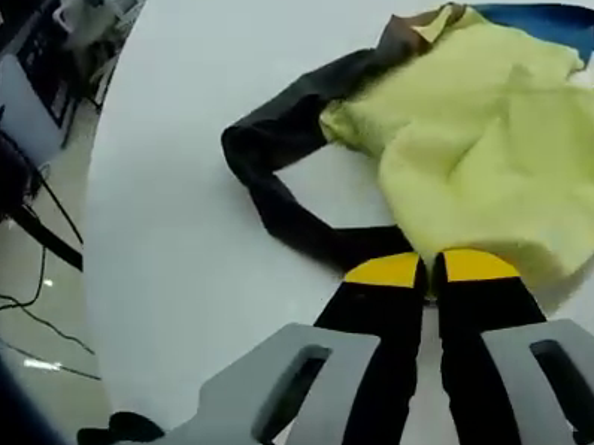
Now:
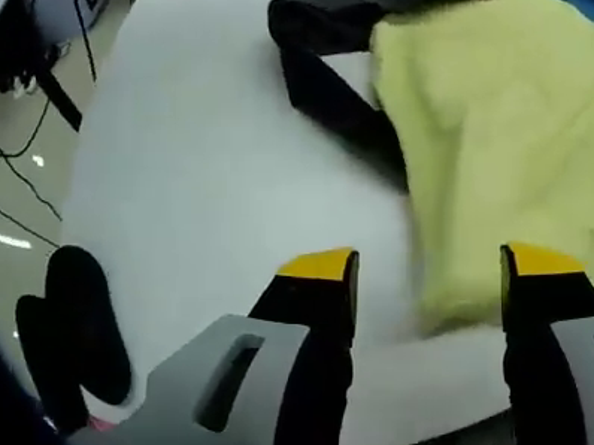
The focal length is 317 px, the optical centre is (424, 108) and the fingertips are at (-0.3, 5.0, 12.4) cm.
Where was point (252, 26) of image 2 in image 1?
[211, 152]
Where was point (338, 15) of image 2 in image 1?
[285, 122]
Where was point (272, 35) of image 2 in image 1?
[232, 170]
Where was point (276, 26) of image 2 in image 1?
[234, 160]
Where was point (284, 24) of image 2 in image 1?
[241, 157]
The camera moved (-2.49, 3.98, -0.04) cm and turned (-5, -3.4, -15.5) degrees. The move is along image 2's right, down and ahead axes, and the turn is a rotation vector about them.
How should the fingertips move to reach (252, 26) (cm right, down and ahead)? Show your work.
Match in image 1: (211, 152)
Lens distortion: too large to triangulate
Estimated depth ≈ 24.7 cm
Right of the camera ≈ -15.4 cm
Down from the camera ≈ -7.4 cm
From the fingertips = (right, down, depth) - fingertips = (-15.4, -7.4, 24.7) - (-0.3, 5.0, 12.4) = (-15.1, -12.4, 12.3) cm
Would the fingertips close on that exact spot? no
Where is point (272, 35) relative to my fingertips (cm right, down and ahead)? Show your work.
Match in image 1: (232, 170)
Lens distortion: too large to triangulate
Estimated depth ≈ 21.8 cm
Right of the camera ≈ -11.7 cm
Down from the camera ≈ -5.6 cm
From the fingertips = (right, down, depth) - fingertips = (-11.7, -5.6, 21.8) - (-0.3, 5.0, 12.4) = (-11.4, -10.6, 9.4) cm
Would the fingertips close on that exact spot? no
